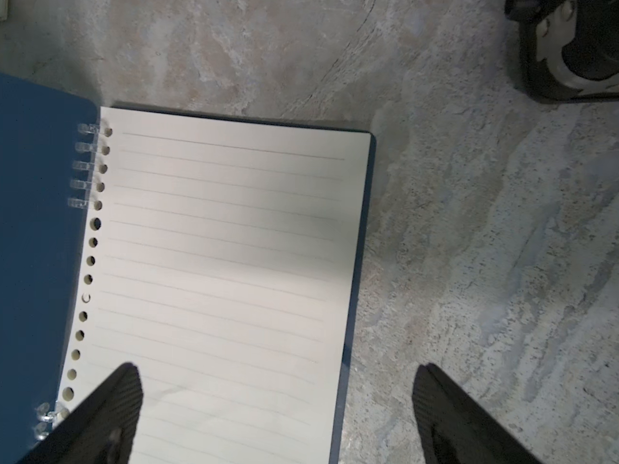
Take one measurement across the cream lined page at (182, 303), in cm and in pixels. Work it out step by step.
True size ≈ 15.1 cm
Opposite edges: (78, 290), (346, 324)
Apparent size = sqrt((346 - 78)^2 + (324 - 290)^2) = 270 px
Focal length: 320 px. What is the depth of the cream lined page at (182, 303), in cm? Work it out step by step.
Depth = focal length * true size / apparent size = 320 * 15.1 / 270 = 17.9 cm
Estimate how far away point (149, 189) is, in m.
0.183
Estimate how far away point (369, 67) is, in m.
0.168
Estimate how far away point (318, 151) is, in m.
0.169
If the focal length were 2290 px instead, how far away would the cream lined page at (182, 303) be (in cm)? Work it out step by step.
Depth = focal length * true size / apparent size = 2290 * 15.1 / 270 = 128.1 cm
